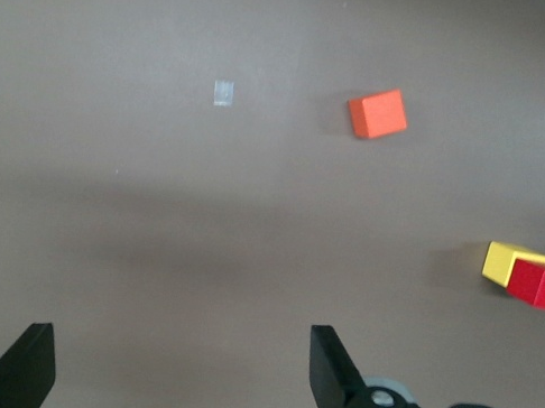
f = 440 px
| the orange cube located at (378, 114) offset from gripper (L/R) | 21.4 centimeters right |
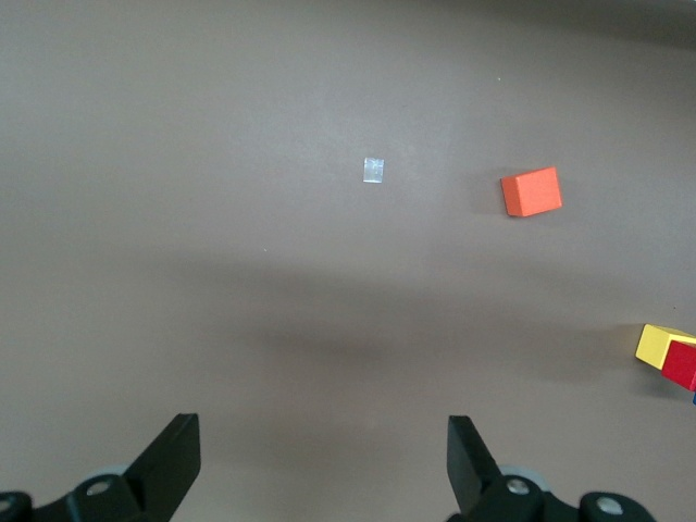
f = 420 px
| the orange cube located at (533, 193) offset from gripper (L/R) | 22.5 centimeters right |
